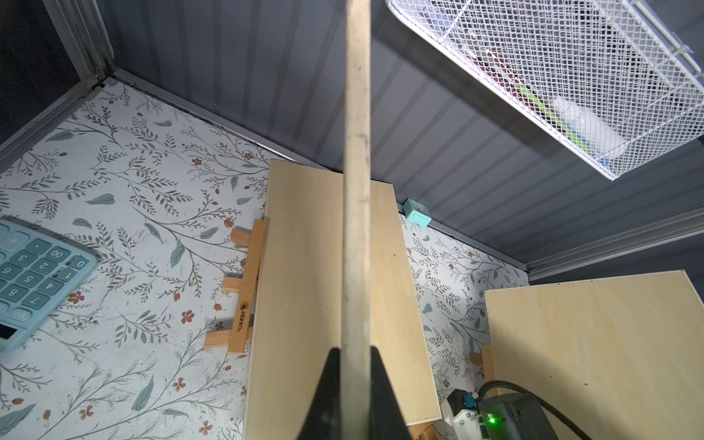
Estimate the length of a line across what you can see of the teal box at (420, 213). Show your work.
Physical size ≈ 7.5 cm
Edge pixels: (403, 206), (431, 219)
Apparent size = sqrt((431 - 403)^2 + (219 - 206)^2) = 31 px
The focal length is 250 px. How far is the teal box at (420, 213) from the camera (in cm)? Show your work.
Depth = focal length * physical size / apparent size = 250 * 7.5 / 31 = 60.5 cm
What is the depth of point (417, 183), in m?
0.593
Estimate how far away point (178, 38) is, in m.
0.421
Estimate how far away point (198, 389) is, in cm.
32.9
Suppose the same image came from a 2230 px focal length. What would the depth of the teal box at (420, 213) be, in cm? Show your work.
Depth = focal length * physical size / apparent size = 2230 * 7.5 / 31 = 539.5 cm
